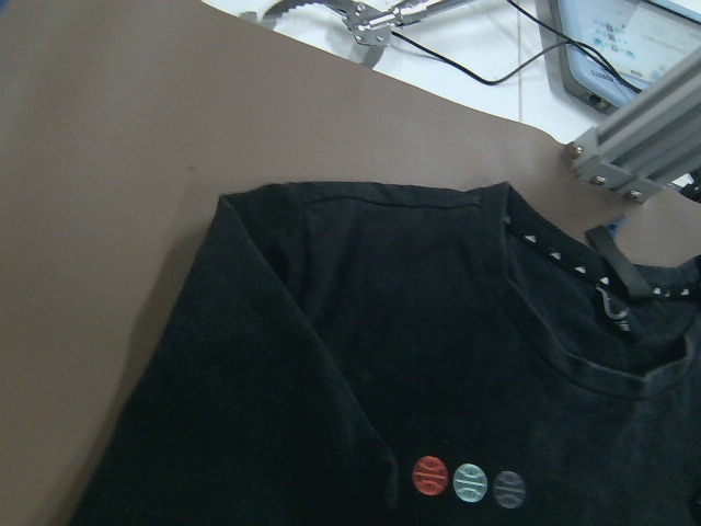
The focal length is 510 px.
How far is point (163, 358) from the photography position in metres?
0.220

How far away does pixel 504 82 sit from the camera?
1.817ft

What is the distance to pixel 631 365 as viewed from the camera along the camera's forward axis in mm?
315

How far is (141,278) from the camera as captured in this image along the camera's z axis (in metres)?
0.236

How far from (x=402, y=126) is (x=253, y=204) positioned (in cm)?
12.1

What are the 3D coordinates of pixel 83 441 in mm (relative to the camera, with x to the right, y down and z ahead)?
(-107, 70, 203)

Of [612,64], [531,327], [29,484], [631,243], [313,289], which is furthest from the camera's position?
[612,64]

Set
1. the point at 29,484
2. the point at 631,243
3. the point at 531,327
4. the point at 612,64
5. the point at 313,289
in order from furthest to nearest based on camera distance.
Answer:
the point at 612,64
the point at 631,243
the point at 531,327
the point at 313,289
the point at 29,484

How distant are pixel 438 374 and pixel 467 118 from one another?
0.184m

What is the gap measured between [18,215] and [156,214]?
0.191ft

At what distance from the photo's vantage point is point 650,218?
14.91 inches

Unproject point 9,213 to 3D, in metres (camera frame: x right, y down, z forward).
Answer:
(-0.153, -0.024, 0.227)

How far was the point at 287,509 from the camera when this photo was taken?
8.59 inches

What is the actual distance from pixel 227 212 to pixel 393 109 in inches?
5.50

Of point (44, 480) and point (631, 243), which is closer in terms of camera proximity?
point (44, 480)

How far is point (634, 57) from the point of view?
61.3cm

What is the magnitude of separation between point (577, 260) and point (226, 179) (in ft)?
0.748

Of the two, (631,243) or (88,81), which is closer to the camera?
(88,81)

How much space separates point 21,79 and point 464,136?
0.260 metres

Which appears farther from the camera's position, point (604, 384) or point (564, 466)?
point (604, 384)

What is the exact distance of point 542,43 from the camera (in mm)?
605

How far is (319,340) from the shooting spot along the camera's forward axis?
0.249 metres

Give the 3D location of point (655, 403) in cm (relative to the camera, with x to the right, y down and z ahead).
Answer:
(18.5, 8.4, 30.9)
